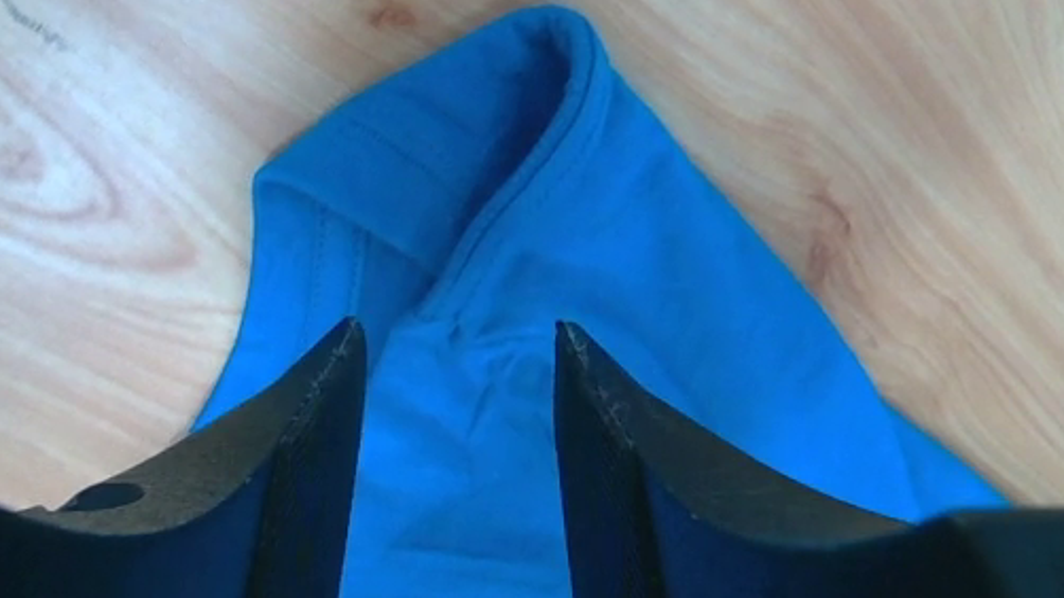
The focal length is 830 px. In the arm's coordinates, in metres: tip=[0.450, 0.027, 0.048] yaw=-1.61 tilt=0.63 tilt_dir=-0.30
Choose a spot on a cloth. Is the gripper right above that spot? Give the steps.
Cloth: at (499, 196)
Where the gripper would land: (434, 298)
Offset right in the picture ≈ 0.013 m
Offset up in the picture ≈ 0.023 m
Picture right, in the arm's axes = (cos(yaw), sin(yaw)) = (cos(-1.61), sin(-1.61)) = (-0.039, -0.999)
Picture up, in the arm's axes = (-sin(yaw), cos(yaw)) = (0.999, -0.039)
Move = offset right × picture right + offset up × picture up = 0.013 × (-0.039, -0.999) + 0.023 × (0.999, -0.039) = (0.022, -0.014) m
New position = tip + move = (0.450, 0.027) + (0.022, -0.014) = (0.472, 0.013) m
Distance to move = √(0.022² + (-0.014)²) = 0.026 m
Lined up (within 0.02 m)? 0.026 ≥ 0.02, so no
